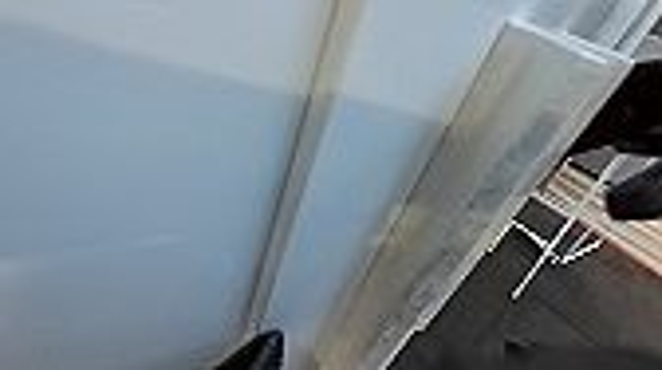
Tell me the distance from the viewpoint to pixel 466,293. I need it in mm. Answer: Roughly 1546 mm.
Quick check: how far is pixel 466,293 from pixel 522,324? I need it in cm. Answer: Roughly 24.6 cm.
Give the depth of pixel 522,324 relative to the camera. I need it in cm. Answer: Roughly 148.0 cm.
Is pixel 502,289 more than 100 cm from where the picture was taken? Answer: Yes.
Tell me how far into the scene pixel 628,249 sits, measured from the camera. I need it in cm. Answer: Roughly 209.5 cm.
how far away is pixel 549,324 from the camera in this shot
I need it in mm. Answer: Roughly 1514 mm.
